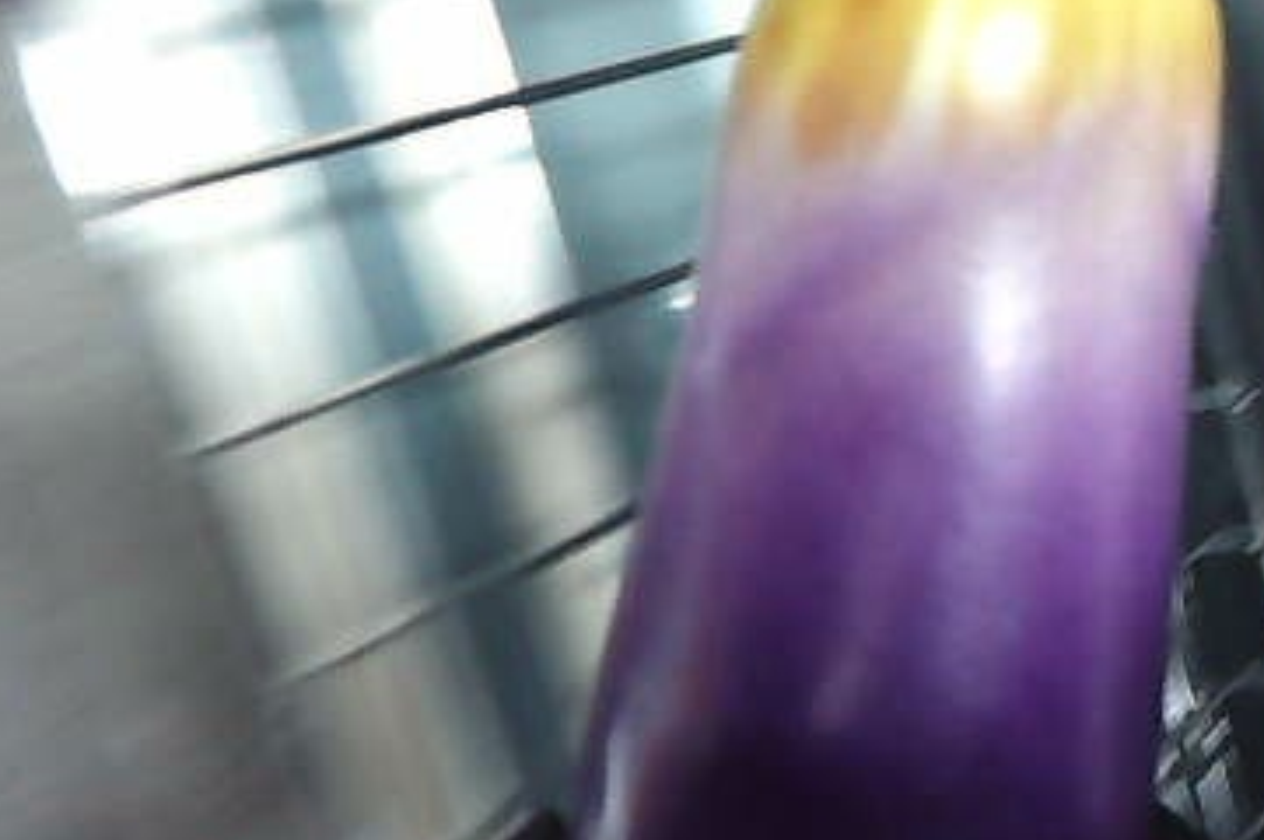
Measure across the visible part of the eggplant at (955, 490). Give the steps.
Real size ≈ 3.3 cm
Opposite edges: (654, 468), (1178, 507)
Size in pixels = sqrt((1178 - 654)^2 + (507 - 468)^2) = 525 px
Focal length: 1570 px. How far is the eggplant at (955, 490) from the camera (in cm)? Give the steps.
Distance from the camera = focal length * real size / size in pixels = 1570 * 3.3 / 525 = 9.9 cm
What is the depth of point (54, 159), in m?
0.206
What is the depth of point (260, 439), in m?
0.223
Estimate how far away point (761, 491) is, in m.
0.094
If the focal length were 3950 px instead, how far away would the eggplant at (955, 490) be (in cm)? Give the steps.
Distance from the camera = focal length * real size / size in pixels = 3950 * 3.3 / 525 = 24.8 cm
